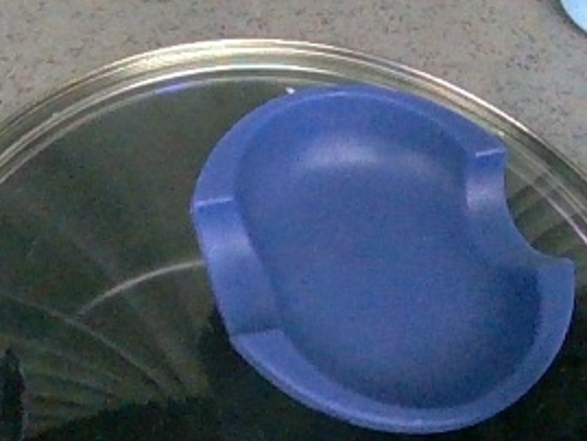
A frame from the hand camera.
Let me know the depth of the lid knob located at (380,260).
Answer:
13.8 cm
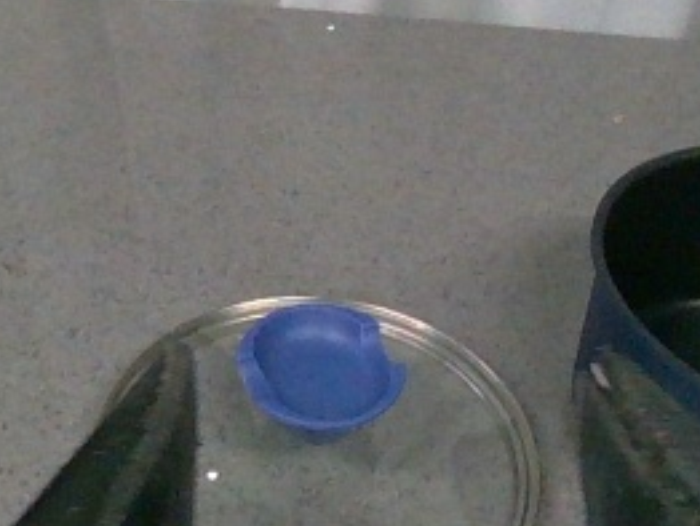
Let me know the depth of the lid located at (340,481).
Answer:
40.4 cm
